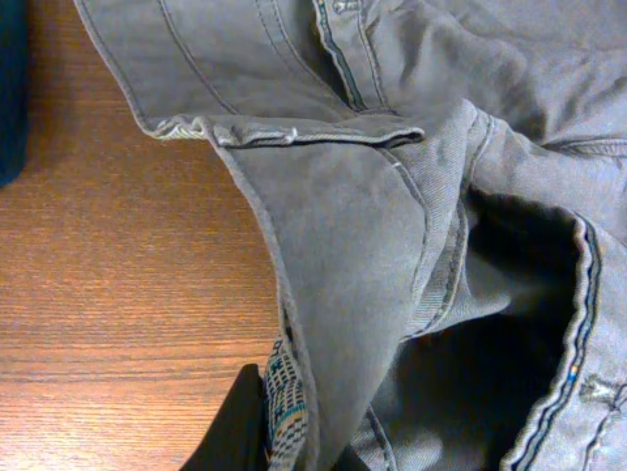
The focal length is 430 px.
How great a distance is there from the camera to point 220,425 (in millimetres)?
65

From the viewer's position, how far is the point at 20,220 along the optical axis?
24.5 centimetres

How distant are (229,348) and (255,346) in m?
0.02

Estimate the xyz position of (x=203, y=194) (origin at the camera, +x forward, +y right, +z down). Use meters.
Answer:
(0.256, -0.068, -0.025)

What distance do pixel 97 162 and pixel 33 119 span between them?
4.9 cm

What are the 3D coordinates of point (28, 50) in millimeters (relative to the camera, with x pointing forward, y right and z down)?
(252, -180, -117)

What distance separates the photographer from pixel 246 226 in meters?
0.26

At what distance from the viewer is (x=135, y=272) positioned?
24.9 centimetres

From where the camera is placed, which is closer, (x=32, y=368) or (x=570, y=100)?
(x=32, y=368)

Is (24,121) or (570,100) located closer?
(24,121)

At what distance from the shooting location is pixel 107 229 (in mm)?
250

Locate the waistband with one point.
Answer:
[298, 406]

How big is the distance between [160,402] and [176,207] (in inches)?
4.62

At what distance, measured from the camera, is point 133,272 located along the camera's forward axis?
0.25 m

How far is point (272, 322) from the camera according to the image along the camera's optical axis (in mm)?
255

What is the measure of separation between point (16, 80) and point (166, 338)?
174mm

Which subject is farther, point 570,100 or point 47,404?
point 570,100

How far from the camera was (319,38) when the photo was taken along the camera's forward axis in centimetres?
26.0
